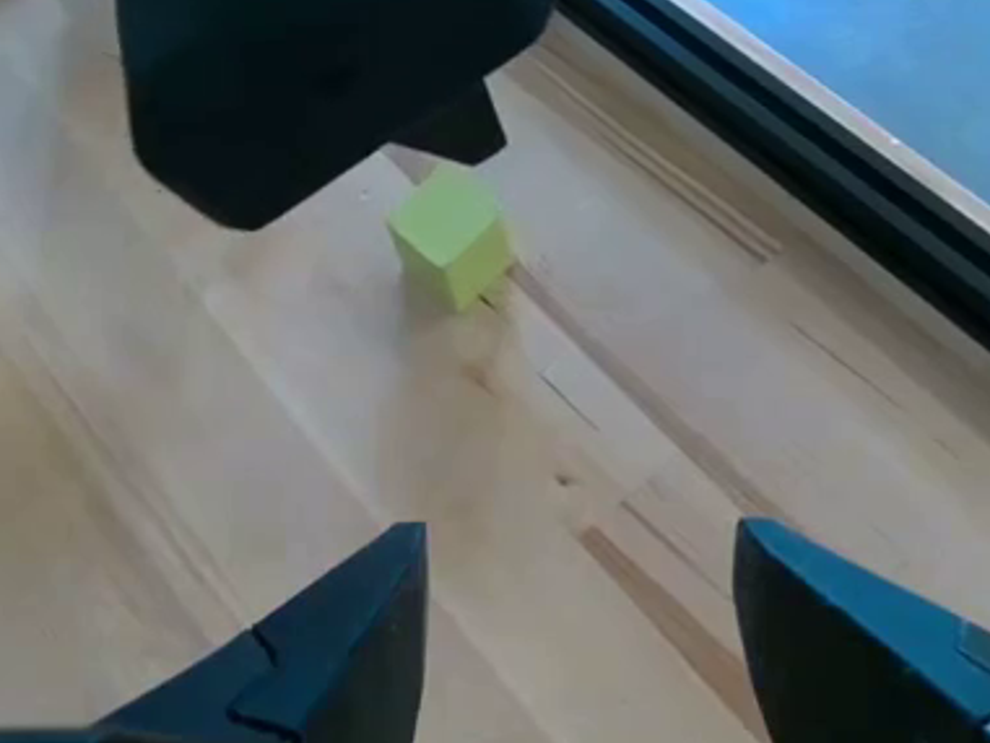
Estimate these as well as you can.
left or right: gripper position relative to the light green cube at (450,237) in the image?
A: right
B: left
A
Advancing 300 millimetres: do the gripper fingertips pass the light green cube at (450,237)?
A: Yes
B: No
A
